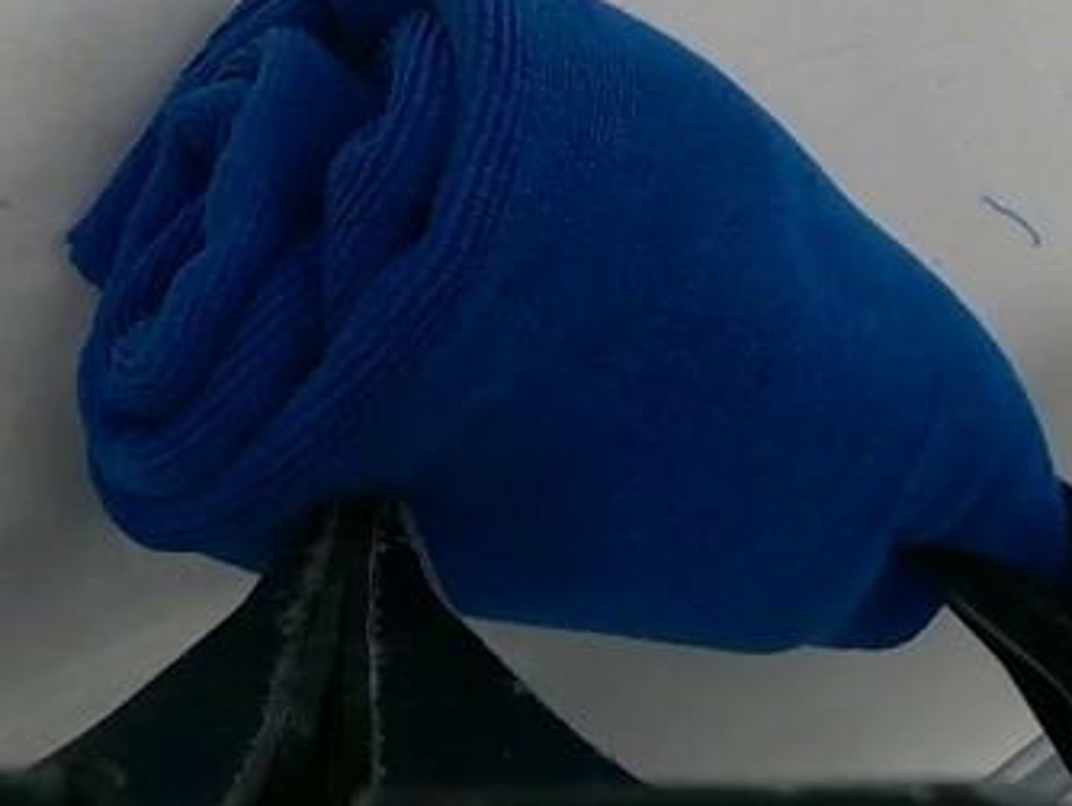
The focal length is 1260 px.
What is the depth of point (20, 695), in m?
0.175
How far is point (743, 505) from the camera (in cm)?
15.3
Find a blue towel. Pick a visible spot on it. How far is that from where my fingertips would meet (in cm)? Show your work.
Where the fingertips would meet: pixel (362, 513), depth ~ 14.8 cm
Blue towel: pixel (444, 245), depth ~ 12.2 cm
Forward = object depth - fingertip depth = 12.2 - 14.8 = -2.6 cm
Right of the fingertips ~ 0.9 cm
Down from the fingertips ~ -3.0 cm
Straight-line distance = sqrt(forward**2 + right**2 + down**2) = sqrt((-2.6)**2 + 0.9**2 + (-3.0)**2) = 4.1 cm
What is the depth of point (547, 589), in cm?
15.3
